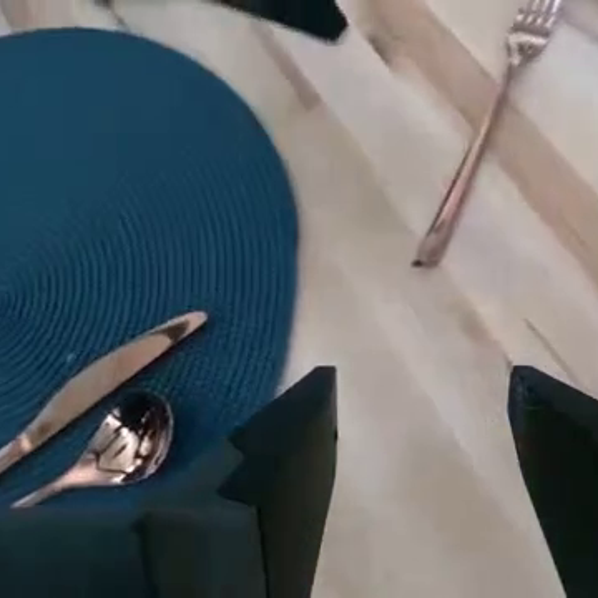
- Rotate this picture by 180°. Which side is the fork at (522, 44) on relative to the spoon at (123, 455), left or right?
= left
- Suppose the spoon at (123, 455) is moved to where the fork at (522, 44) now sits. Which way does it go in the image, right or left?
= right
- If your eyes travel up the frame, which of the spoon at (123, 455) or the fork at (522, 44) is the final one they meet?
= the fork
